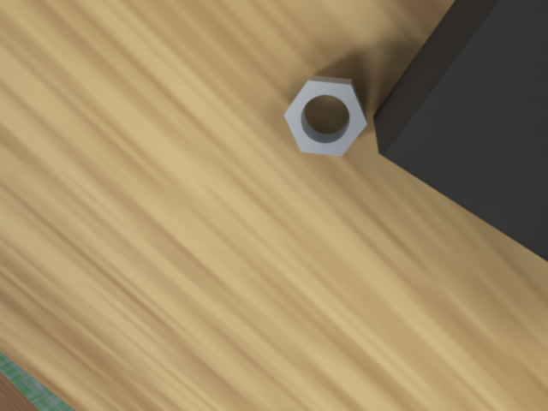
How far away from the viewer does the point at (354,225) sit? Maybe 12.4 centimetres.
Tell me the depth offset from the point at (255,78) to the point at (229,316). 2.8 centimetres.
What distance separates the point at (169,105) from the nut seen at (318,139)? About 3.8 centimetres.
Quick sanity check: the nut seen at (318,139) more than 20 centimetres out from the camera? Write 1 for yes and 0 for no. 0
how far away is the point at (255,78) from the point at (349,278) ~5.8 centimetres
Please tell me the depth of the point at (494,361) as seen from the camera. It's roughly 13.4 centimetres from the lens.
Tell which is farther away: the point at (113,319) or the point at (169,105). The point at (113,319) is further away.
